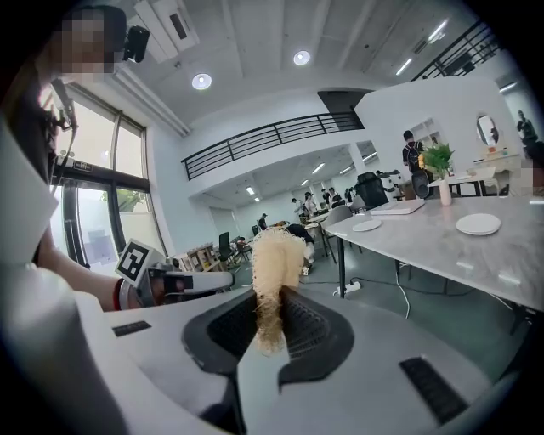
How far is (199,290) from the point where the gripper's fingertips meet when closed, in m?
0.117

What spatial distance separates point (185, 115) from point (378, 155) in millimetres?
6027

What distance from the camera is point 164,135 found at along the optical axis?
101.76 inches

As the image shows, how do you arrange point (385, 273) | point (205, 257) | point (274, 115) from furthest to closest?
point (274, 115) → point (205, 257) → point (385, 273)

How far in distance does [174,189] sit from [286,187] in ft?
13.327

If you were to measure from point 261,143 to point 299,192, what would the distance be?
2885 mm

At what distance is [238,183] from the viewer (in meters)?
4.127

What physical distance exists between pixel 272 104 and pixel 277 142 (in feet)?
4.714

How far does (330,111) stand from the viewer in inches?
128.57

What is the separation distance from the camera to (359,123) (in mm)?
3168

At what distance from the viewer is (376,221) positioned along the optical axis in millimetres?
575

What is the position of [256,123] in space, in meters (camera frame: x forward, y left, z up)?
(3.263, 0.453, 2.871)

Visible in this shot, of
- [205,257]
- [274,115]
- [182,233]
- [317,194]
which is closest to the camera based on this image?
[205,257]

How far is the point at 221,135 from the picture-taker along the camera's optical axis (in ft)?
10.807

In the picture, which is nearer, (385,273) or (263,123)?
(385,273)

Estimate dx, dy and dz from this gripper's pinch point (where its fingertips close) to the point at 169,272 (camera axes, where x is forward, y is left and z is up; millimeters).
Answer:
(43, 140, -22)

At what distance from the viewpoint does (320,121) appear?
3249mm

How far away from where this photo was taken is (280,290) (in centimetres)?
9.2

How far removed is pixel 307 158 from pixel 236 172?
85.28 inches

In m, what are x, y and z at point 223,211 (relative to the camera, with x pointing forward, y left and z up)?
(5.431, 2.126, 0.417)

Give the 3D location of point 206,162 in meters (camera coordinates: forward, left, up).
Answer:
(3.372, 1.931, 1.712)

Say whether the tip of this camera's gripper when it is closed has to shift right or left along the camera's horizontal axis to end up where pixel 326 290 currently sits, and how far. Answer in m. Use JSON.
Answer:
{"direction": "right", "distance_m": 0.581}

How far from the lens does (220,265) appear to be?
5.680ft

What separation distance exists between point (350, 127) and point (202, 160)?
4778 millimetres

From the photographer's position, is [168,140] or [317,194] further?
[317,194]

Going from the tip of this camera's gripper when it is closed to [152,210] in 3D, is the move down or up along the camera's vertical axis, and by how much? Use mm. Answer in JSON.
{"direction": "up", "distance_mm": 279}

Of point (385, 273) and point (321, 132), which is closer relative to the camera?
point (385, 273)
